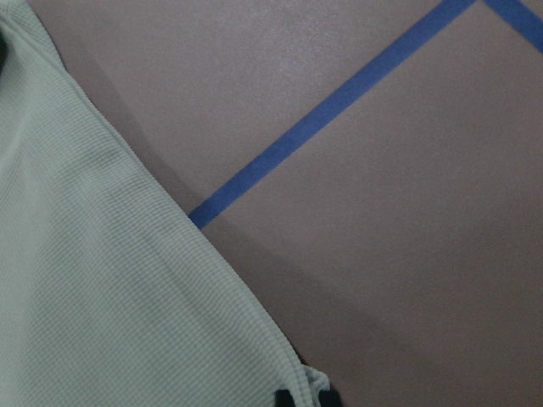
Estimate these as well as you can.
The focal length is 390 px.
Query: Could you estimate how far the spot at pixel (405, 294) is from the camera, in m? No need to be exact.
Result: 0.16
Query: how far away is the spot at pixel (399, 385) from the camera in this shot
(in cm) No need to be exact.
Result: 16
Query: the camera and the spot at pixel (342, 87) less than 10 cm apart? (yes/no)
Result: no
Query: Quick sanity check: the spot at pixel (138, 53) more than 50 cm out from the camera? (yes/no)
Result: no
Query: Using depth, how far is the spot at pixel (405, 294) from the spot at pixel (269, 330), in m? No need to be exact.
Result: 0.06
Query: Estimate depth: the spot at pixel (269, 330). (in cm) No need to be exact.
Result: 16
